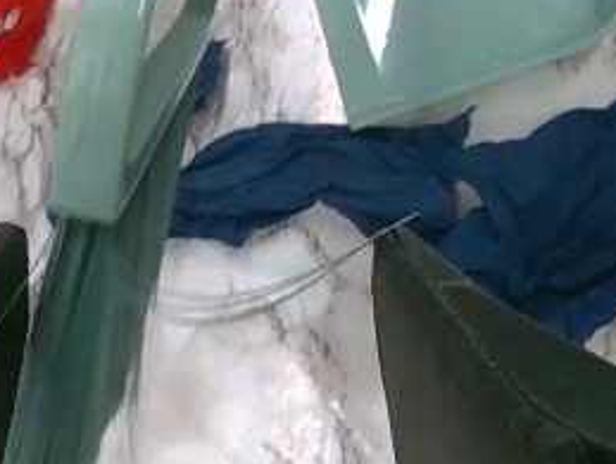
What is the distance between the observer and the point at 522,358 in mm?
97

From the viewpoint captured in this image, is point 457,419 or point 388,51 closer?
point 457,419

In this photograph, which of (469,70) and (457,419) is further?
(469,70)

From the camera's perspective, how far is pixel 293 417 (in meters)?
0.370

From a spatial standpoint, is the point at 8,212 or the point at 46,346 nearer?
the point at 46,346

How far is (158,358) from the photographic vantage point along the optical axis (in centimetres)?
37.8

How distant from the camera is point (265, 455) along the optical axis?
14.55 inches

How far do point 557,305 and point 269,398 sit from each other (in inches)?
4.52

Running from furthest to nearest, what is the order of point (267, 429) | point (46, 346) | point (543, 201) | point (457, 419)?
point (267, 429) > point (543, 201) > point (46, 346) > point (457, 419)

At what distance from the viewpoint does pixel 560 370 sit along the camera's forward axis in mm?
93

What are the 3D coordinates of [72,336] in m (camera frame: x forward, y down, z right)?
(0.148, 0.016, -0.038)

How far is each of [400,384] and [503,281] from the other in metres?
0.223

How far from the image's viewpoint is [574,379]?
9.1cm

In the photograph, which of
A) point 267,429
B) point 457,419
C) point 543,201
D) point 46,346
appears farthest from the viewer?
point 267,429

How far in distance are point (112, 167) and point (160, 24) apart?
0.027 meters

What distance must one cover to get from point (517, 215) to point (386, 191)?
4.7 centimetres

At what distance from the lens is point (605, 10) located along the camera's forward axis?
0.360 metres

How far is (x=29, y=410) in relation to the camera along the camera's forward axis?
0.492 feet

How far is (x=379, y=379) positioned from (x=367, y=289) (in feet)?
0.113

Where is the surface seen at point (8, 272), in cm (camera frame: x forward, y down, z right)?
(13.5, 0.6, -4.4)

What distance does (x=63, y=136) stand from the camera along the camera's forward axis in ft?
0.403

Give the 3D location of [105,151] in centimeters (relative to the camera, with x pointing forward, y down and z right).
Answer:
(12.4, -1.1, -2.7)
